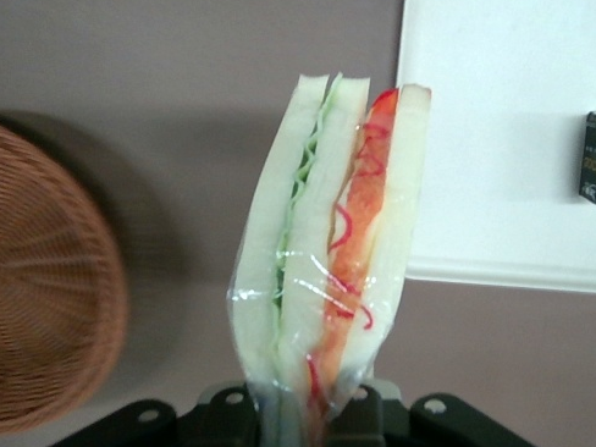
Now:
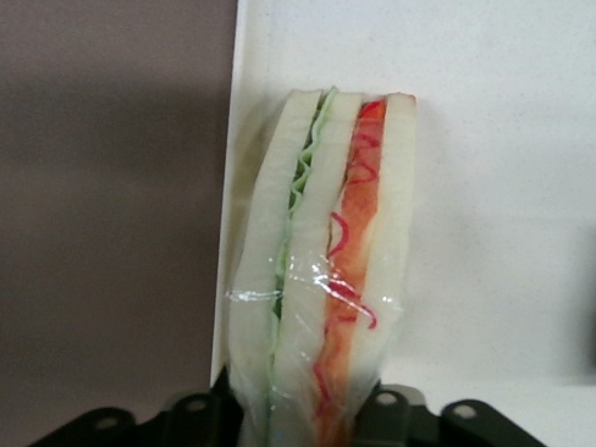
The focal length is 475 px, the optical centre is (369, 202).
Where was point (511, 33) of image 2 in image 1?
[525, 24]
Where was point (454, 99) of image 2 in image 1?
[499, 57]
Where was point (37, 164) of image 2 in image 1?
hidden
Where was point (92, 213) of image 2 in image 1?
hidden
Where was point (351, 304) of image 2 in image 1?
moved
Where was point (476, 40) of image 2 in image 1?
[509, 28]
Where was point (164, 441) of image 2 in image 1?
on the gripper
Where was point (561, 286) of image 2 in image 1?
[555, 148]
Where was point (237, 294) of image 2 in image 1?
moved
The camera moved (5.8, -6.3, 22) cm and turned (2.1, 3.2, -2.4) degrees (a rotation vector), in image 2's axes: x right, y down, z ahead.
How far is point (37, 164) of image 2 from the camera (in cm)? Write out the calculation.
In image 1: hidden, so can't triangulate
Depth ≈ 18.4 cm
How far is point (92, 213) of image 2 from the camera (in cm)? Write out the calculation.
In image 1: hidden, so can't triangulate
Depth ≈ 19.0 cm
